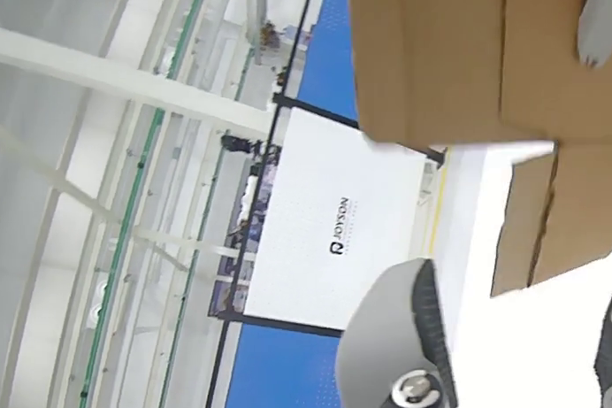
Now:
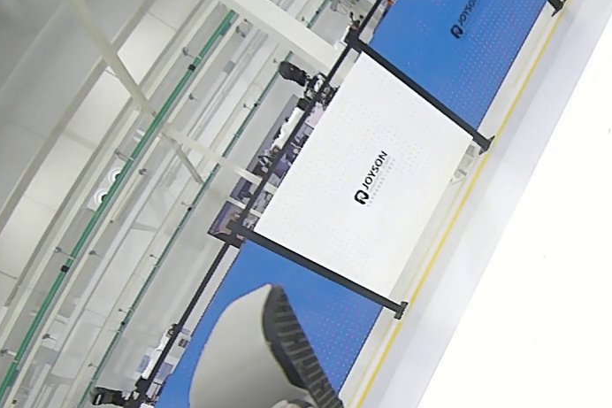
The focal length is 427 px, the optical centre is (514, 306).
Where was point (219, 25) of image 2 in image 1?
[154, 115]
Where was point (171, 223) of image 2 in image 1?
[170, 317]
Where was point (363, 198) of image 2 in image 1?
[339, 249]
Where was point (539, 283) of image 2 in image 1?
[506, 352]
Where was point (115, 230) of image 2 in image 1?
[120, 340]
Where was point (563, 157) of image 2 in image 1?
[498, 204]
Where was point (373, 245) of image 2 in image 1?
[364, 287]
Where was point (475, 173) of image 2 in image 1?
[439, 188]
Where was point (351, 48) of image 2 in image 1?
[281, 106]
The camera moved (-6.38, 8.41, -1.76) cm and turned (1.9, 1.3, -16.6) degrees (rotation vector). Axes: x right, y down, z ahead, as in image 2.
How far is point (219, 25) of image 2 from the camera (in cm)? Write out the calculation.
Same point in image 1: (154, 115)
Lens distortion: too large to triangulate
Depth ≈ 459.4 cm
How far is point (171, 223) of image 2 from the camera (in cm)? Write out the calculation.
Same point in image 1: (170, 317)
Lens distortion: too large to triangulate
Depth ≈ 462.5 cm
